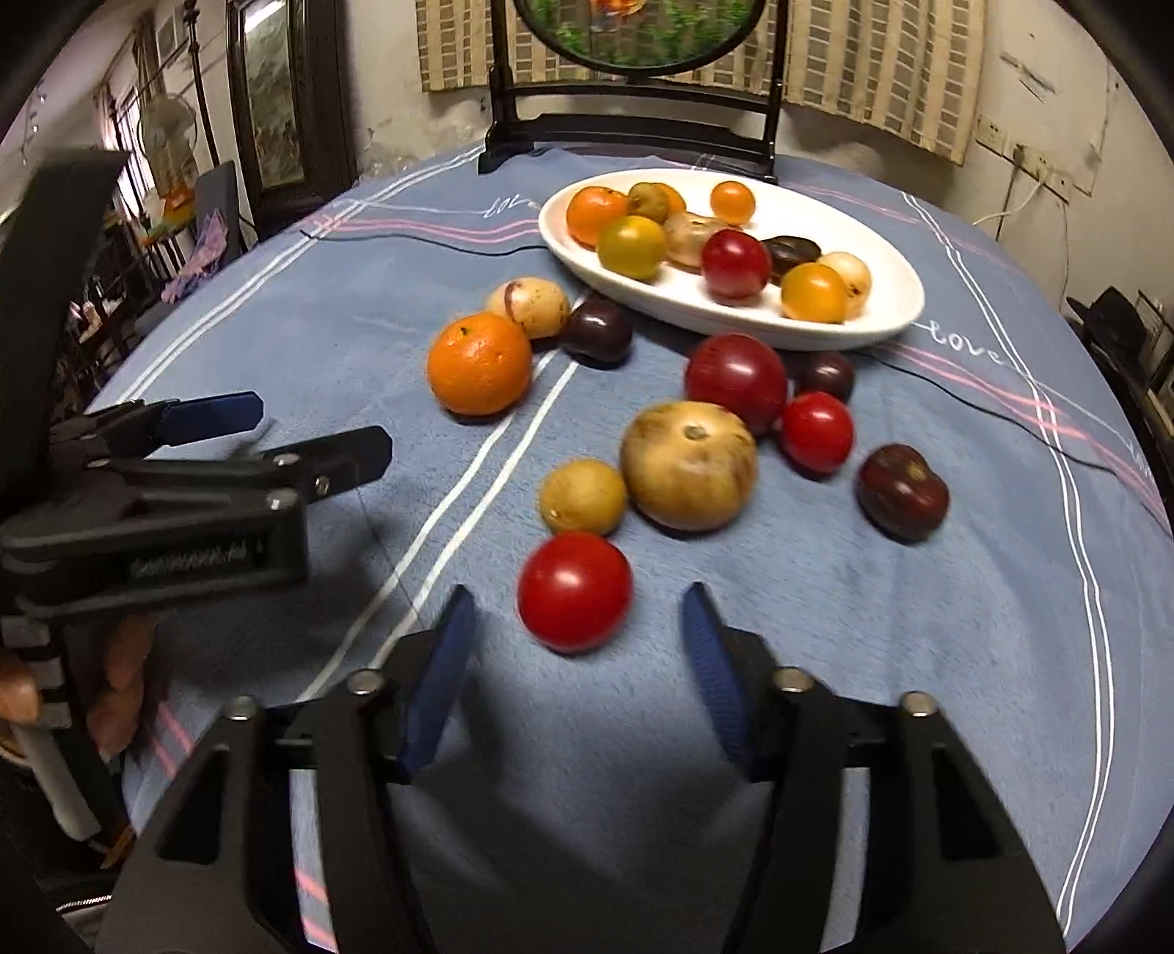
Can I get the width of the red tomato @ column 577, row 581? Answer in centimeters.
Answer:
3.0 centimeters.
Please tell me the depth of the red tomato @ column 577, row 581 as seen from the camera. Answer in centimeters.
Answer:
11.2 centimeters.
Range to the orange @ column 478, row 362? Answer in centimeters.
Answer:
16.5 centimeters.
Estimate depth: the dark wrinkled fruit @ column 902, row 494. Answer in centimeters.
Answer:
13.2 centimeters.
